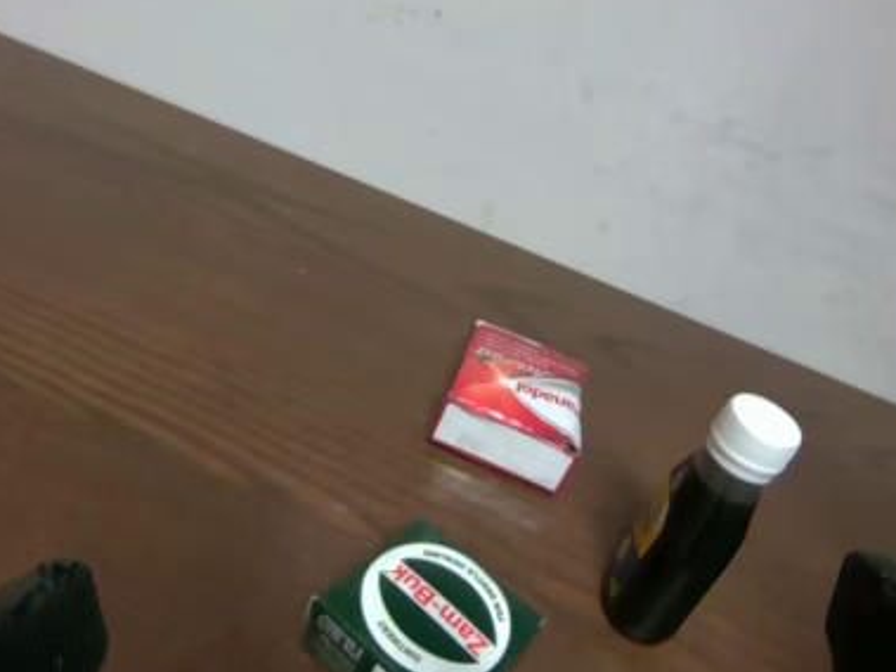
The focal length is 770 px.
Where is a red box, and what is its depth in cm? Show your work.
Pixel: (507, 420)
Edge pixels: (455, 381), (580, 431)
Size in pixels = sqrt((580 - 455)^2 + (431 - 381)^2) = 135 px
Real size: about 6.5 cm
Depth = focal length * real size / size in pixels = 770 * 6.5 / 135 = 37.1 cm
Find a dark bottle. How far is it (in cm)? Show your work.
Pixel: (682, 545)
Edge pixels: (668, 497), (738, 548)
Size in pixels = sqrt((738 - 668)^2 + (548 - 497)^2) = 87 px
Real size: about 3.3 cm
Depth = focal length * real size / size in pixels = 770 * 3.3 / 87 = 29.2 cm
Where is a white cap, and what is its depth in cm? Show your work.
Pixel: (755, 431)
Edge pixels: (720, 416), (788, 462)
Size in pixels = sqrt((788 - 720)^2 + (462 - 416)^2) = 82 px
Real size: about 2.9 cm
Depth = focal length * real size / size in pixels = 770 * 2.9 / 82 = 27.2 cm
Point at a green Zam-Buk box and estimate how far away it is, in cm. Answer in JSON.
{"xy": [419, 630], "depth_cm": 25.7}
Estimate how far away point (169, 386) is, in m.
0.35
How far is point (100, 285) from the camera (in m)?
0.40
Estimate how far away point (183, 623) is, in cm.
26.2
